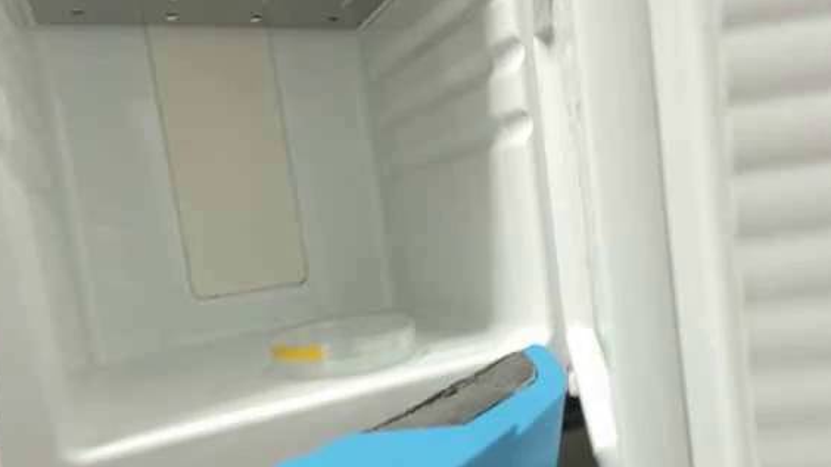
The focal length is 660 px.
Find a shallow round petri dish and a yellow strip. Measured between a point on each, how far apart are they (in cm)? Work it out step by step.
Shallow round petri dish: at (360, 343), depth ≈ 37.4 cm
Yellow strip: at (292, 354), depth ≈ 38.0 cm
Difference in the image plane ≈ 4.0 cm
Depth difference = 38.0 - 37.4 = 0.6 cm
Total distance = sqrt(difference in the image plane^2 + depth difference^2) = sqrt(4.0^2 + 0.6^2) = 4.0 cm
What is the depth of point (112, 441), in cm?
30.3
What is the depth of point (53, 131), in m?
0.527
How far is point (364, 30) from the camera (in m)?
0.591
